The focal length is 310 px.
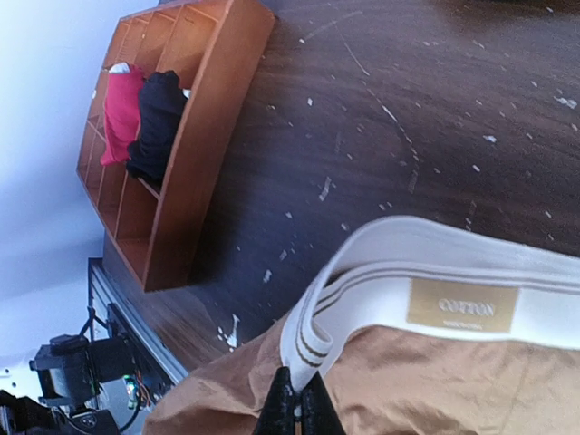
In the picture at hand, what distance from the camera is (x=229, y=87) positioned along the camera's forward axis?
0.752ft

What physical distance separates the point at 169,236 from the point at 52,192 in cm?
35.2

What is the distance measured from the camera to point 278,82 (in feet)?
0.734

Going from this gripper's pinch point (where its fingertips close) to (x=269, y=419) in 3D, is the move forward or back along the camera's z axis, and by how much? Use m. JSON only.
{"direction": "back", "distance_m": 0.029}

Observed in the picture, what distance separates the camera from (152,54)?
0.301 m

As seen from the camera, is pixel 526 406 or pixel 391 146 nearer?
pixel 526 406

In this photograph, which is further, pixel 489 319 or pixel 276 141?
pixel 276 141

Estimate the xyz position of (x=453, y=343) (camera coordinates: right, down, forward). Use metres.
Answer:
(0.077, 0.062, 0.127)

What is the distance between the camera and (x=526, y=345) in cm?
10.6

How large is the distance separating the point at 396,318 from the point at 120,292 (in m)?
0.429

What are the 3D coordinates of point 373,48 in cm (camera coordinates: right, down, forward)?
(5.2, -10.8, 17.6)

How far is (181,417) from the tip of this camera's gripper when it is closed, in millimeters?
66

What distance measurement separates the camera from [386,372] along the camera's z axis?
5.64 inches

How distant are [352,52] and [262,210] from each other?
0.132 meters

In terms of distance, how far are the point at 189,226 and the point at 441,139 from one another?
0.213 metres

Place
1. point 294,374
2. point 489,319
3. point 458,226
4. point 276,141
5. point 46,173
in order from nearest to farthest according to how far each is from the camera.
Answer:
1. point 294,374
2. point 489,319
3. point 458,226
4. point 276,141
5. point 46,173

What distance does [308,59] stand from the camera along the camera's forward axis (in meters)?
0.207

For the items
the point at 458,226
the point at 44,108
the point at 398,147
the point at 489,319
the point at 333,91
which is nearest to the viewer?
the point at 489,319

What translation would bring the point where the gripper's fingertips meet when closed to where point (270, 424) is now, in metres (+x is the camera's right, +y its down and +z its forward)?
(-0.007, -0.006, -0.031)

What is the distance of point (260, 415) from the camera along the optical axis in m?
0.065

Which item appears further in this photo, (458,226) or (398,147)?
(398,147)

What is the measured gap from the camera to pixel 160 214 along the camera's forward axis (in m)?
0.235

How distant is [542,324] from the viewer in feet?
0.338

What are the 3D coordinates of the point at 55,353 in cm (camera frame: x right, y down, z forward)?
(-30.1, 17.5, 28.1)

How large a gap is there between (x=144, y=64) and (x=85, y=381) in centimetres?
39.5

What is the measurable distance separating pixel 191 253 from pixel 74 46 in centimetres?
40.6

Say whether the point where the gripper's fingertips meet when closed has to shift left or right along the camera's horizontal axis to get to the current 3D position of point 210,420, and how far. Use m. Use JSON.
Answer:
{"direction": "left", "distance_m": 0.038}
